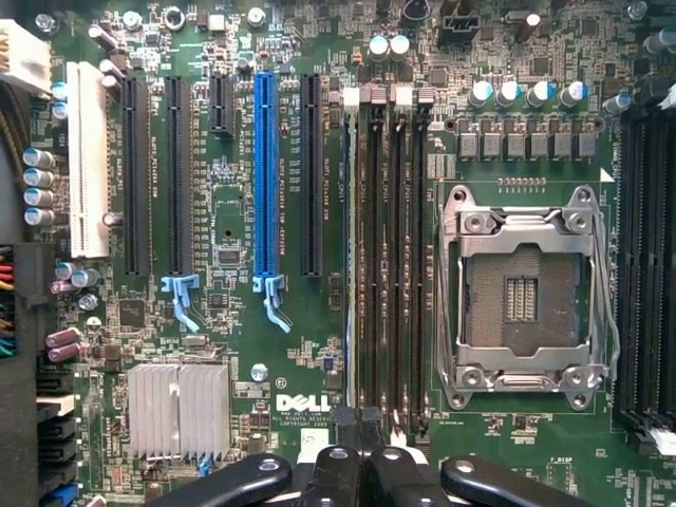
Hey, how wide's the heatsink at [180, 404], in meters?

0.046

